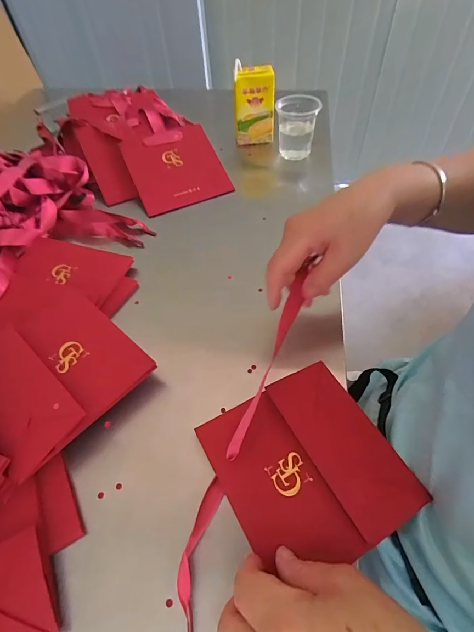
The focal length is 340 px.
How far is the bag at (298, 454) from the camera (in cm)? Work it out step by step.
Edges: (246, 402), (359, 558)
Real span ≈ 15.7 cm
Apparent span = √((359 - 246)² + (558 - 402)²) = 193 px
Distance from the camera = focal length × real span / apparent span = 340 × 15.7 / 193 = 27.7 cm
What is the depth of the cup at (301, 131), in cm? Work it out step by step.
Edges: (298, 94), (298, 161)
Real span ≈ 11.3 cm
Apparent span = 161 - 94 = 67 px
Distance from the camera = focal length × real span / apparent span = 340 × 11.3 / 67 = 57.3 cm
